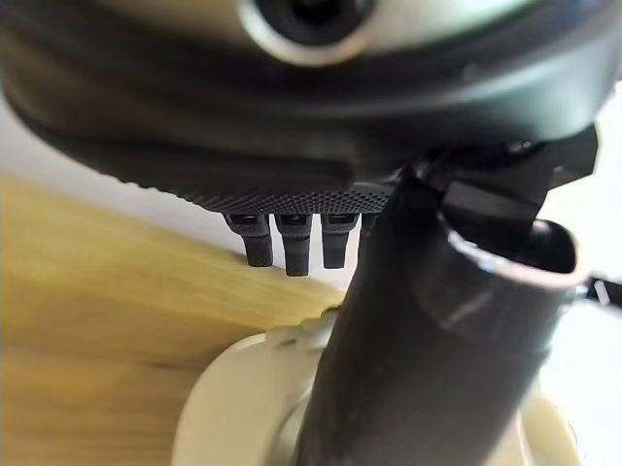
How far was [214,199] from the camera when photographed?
0.278ft

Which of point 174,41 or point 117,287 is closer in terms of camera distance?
point 174,41

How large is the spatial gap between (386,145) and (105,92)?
0.047 metres

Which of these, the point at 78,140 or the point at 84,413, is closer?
the point at 78,140

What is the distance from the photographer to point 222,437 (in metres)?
0.119

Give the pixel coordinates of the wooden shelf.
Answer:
(87, 331)

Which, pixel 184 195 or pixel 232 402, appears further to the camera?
pixel 232 402

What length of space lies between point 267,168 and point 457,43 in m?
0.037

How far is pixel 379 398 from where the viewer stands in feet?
0.214

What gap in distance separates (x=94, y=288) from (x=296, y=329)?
9.4 cm

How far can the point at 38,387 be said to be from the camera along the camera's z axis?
11.7 cm

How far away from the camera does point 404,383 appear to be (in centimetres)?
6.2

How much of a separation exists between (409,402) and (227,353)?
11.1 cm

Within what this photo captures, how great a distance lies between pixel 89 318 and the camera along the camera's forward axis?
13.3cm

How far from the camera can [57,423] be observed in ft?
0.384

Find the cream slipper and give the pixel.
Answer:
(244,408)

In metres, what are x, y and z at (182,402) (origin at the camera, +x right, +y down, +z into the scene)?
(-0.070, 0.078, 0.149)

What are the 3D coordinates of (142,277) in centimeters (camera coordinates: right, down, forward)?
(-9.0, 1.5, 14.8)

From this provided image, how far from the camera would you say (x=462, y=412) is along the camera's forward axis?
2.44 inches
